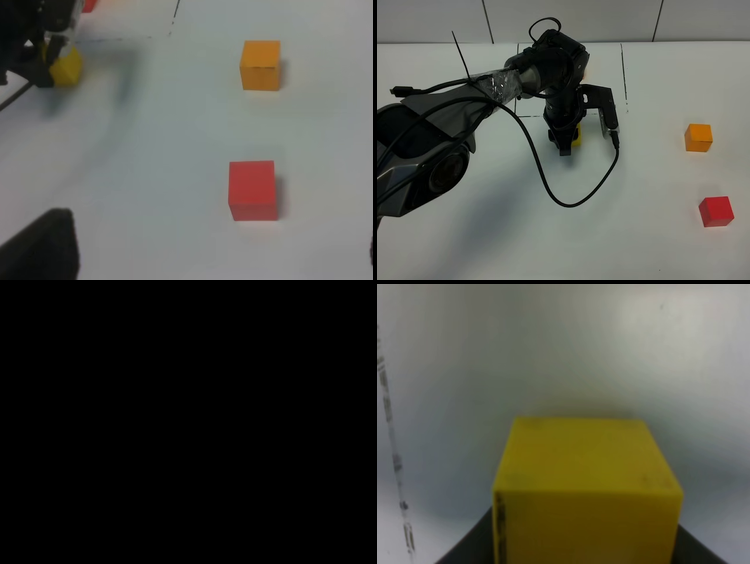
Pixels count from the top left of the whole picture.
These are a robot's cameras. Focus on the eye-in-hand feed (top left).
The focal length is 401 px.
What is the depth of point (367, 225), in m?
0.348
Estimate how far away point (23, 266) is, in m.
0.090
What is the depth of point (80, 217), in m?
0.407
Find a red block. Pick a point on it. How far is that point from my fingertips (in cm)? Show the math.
Where the fingertips would meet: pixel (220, 225), depth ≈ 12.0 cm
Red block: pixel (253, 189), depth ≈ 34.9 cm
Forward = object depth - fingertip depth = 34.9 - 12.0 = 22.9 cm
Right of the fingertips ≈ 3.7 cm
Down from the fingertips ≈ 2.8 cm
Straight-line distance = √(forward² + right² + down²) = √(22.9² + 3.7² + 2.8²) = 23.4 cm
